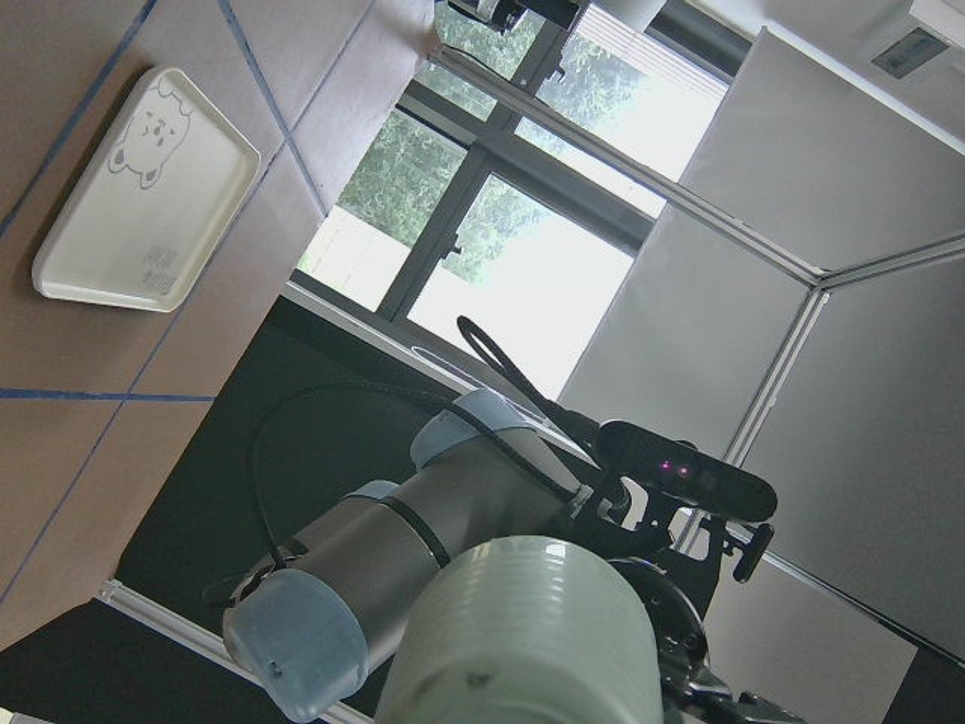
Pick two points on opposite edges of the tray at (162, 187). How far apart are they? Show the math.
Real size: about 22.3 cm
Edge pixels: (94, 302), (211, 104)
Size in pixels = sqrt((211 - 94)^2 + (302 - 104)^2) = 230 px
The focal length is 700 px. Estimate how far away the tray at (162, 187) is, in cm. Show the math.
Distance from the camera = focal length * real size / size in pixels = 700 * 22.3 / 230 = 67.9 cm
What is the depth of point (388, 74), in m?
1.20
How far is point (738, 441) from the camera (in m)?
1.36
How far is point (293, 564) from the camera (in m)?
0.40
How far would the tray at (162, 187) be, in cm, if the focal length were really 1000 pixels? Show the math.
Distance from the camera = focal length * real size / size in pixels = 1000 * 22.3 / 230 = 97.0 cm
